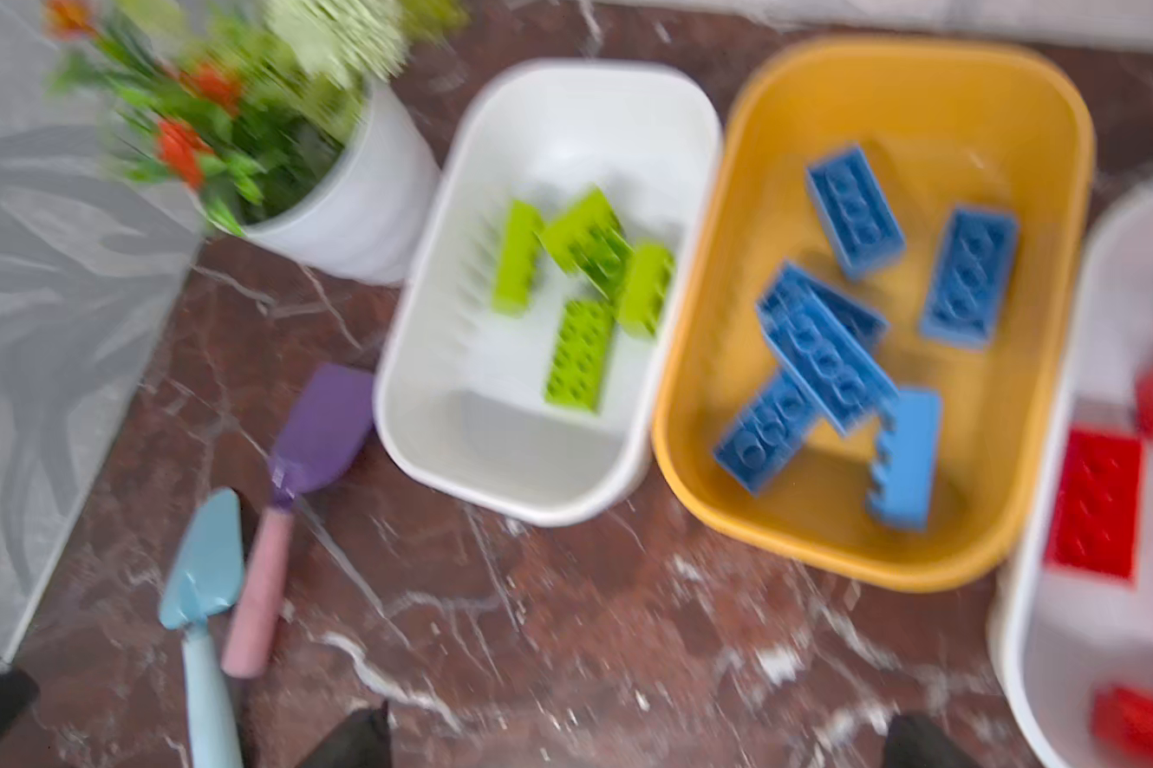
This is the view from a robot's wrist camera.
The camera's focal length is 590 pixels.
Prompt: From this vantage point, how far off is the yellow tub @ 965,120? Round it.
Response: It's about 31 centimeters away.

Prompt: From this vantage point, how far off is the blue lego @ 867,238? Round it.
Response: It's about 32 centimeters away.

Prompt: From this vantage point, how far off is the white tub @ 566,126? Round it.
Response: It's about 39 centimeters away.

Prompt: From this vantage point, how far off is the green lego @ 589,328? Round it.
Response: It's about 36 centimeters away.

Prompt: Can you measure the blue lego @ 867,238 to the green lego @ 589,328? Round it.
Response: Roughly 16 centimeters in a straight line.

